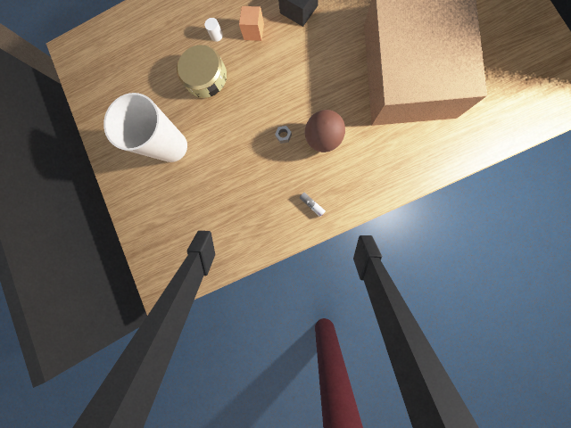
Question: Which one is farther, camera-wise: the box near x=423, y=60 or the can near x=202, y=71?
Answer: The can, it's more distant.

Question: From where this photo was taken, how far away is the battery near x=312, y=204?
Answer: Roughly 39.1 cm.

Question: Which sits closer to the camera, the nut near x=280, y=131 or the ball near x=325, y=131, in this frame?
Answer: The ball is nearer the lens.

Question: Along the viewing direction, how far away is the cylinder near x=213, y=29?
Answer: About 41.9 cm from the camera.

Question: Compute the depth of point x=409, y=201 in camera coordinates.
Answer: That's 39.0 cm.

Question: What's the camera's distance to the cup near x=139, y=125?
Answer: The cup near x=139, y=125 sits about 39.0 cm away.

